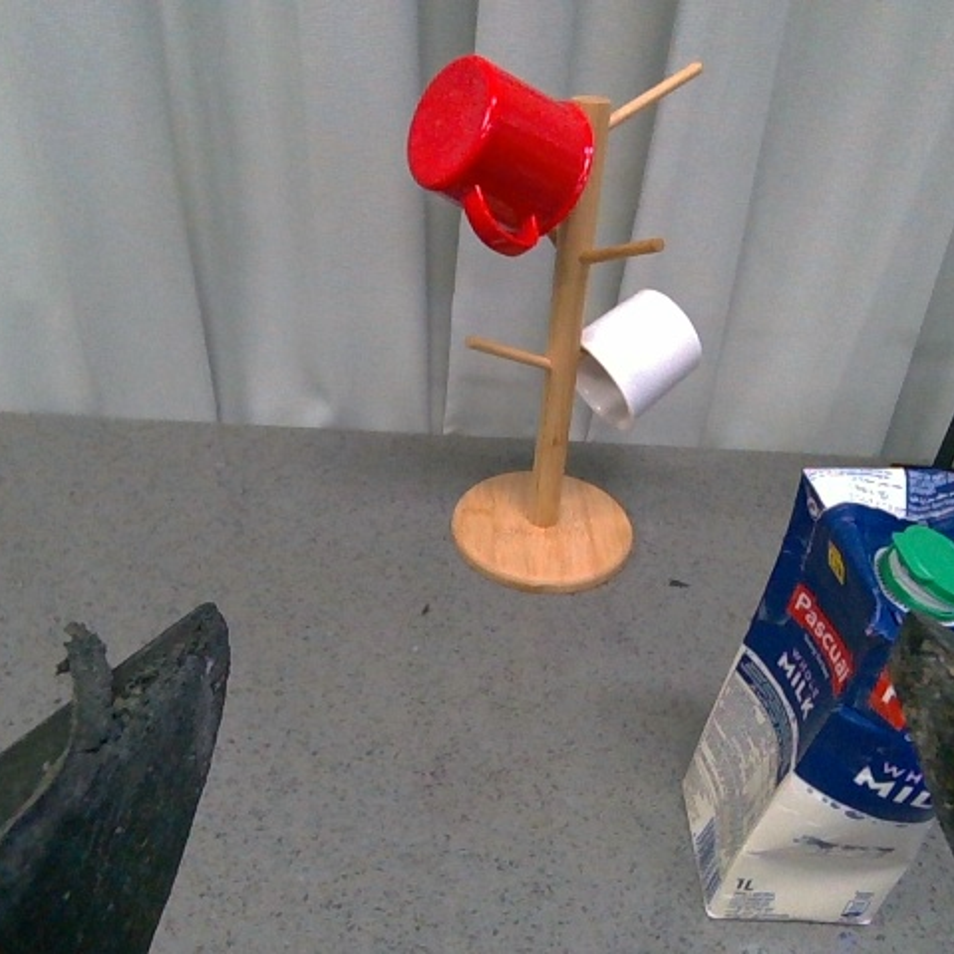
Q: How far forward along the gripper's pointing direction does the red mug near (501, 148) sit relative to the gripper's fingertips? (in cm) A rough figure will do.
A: 32
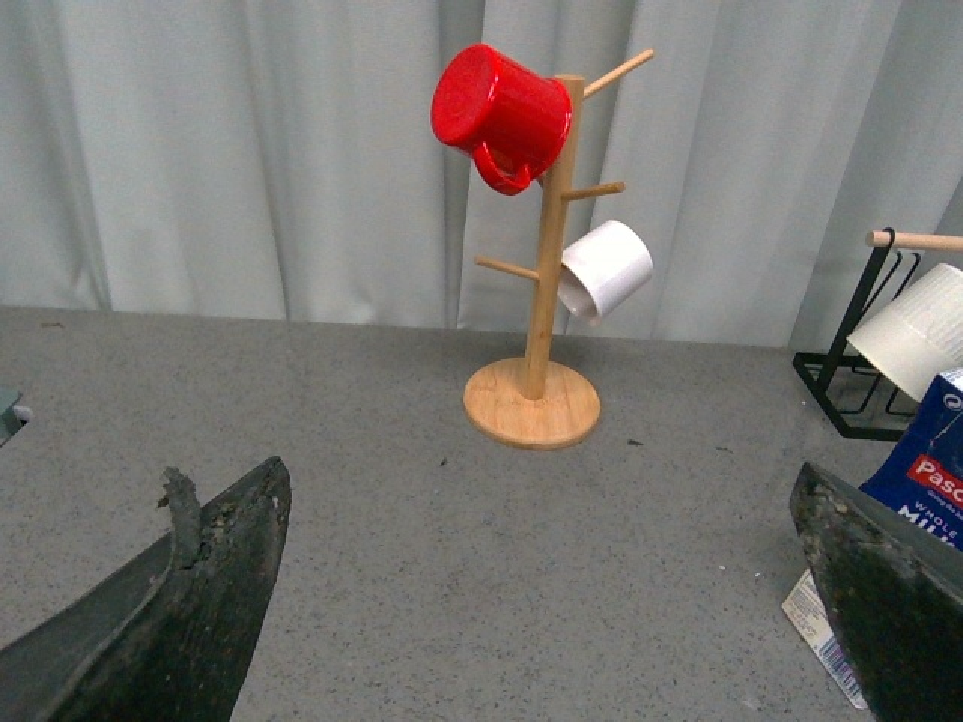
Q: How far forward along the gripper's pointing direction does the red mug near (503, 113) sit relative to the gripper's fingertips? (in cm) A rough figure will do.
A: 32
